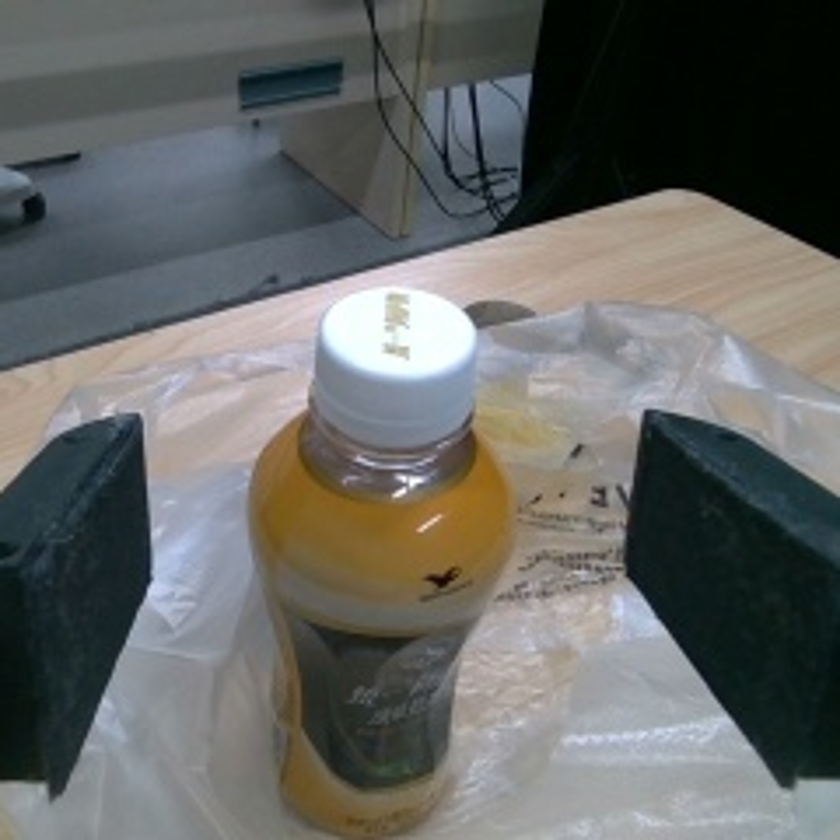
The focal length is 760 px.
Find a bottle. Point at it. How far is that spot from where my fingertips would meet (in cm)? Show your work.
Where the fingertips would meet: at (377, 470), depth ~ 11.4 cm
Bottle: at (379, 498), depth ~ 14.5 cm
Ahead = object depth - fingertip depth = 14.5 - 11.4 = 3.1 cm
Right of the fingertips ~ 0.3 cm
Down from the fingertips ~ 0.7 cm
Total distance = sqrt(ahead**2 + right**2 + down**2) = sqrt(3.1**2 + 0.3**2 + 0.7**2) = 3.2 cm
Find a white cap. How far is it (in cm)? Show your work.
Pixel: (397, 341)
Edge pixels: (316, 367), (474, 367)
Size in pixels = 474 - 316 = 158 px
Physical size ~ 2.8 cm
Distance = focal length * physical size / size in pixels = 760 * 2.8 / 158 = 13.5 cm
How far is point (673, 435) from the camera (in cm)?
9.3
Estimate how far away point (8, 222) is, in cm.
177.1
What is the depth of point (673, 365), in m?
0.279
